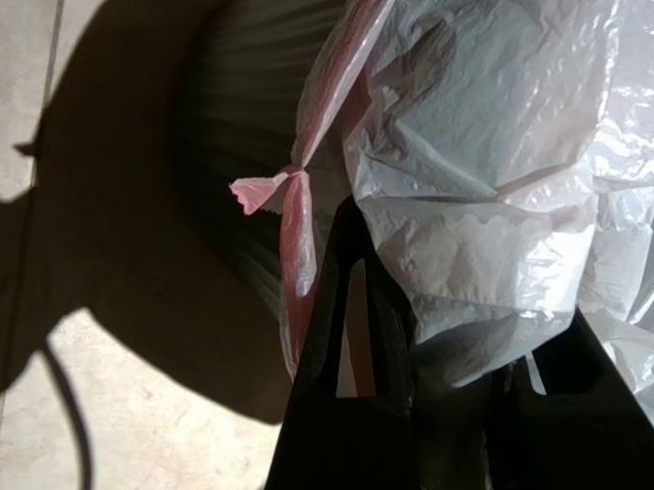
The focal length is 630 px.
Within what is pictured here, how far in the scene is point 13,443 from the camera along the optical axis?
35.0 centimetres

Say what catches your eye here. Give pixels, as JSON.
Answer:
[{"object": "bin", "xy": [234, 98]}]

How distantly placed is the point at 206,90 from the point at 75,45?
0.268 feet

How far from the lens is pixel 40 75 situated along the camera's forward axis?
0.342 meters

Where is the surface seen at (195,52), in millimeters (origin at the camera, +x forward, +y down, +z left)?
(365, -110, 74)

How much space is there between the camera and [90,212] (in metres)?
0.356

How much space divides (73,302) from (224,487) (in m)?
0.147

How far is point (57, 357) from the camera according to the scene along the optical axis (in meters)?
0.355

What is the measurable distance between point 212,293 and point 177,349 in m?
0.038

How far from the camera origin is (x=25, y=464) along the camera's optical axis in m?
0.354

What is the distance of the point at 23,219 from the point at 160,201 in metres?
0.070

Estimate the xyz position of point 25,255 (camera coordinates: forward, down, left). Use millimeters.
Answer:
(346, 5, 158)

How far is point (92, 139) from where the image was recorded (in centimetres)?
35.4

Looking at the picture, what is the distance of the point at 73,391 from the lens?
35.9 centimetres

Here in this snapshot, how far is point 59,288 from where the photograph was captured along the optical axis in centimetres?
35.3
